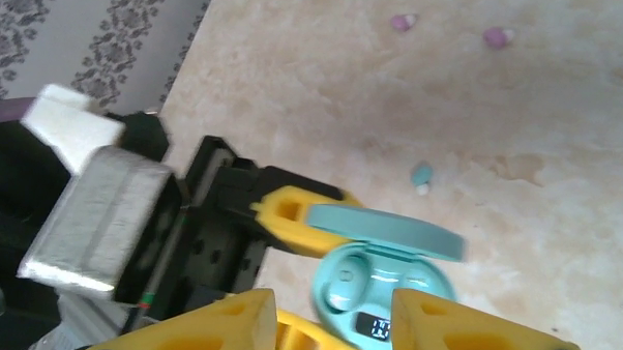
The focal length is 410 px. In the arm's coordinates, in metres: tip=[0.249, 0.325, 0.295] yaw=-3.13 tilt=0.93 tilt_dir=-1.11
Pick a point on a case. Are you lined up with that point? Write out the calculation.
Case: pixel (357, 284)
Where the gripper would land if it went straight down: (509, 307)
Error right in the image ≈ -0.024 m
Error up in the image ≈ 0.008 m
Image right, in the arm's axes = (cos(yaw), sin(yaw)) = (cos(-3.13), sin(-3.13)) = (-1.000, -0.012)
Image up, in the arm's axes = (-sin(yaw), cos(yaw)) = (0.012, -1.000)
Move = error right · image right + error up · image up = -0.024 · (-1.000, -0.012) + 0.008 · (0.012, -1.000) = (0.024, -0.008) m
Goal = tip + move = (0.249, 0.325) + (0.024, -0.008) = (0.273, 0.317) m
Distance to move = √(0.024² + (-0.008)²) = 0.025 m
Lined up (within 0.02 m)? 0.025 ≥ 0.02, so no
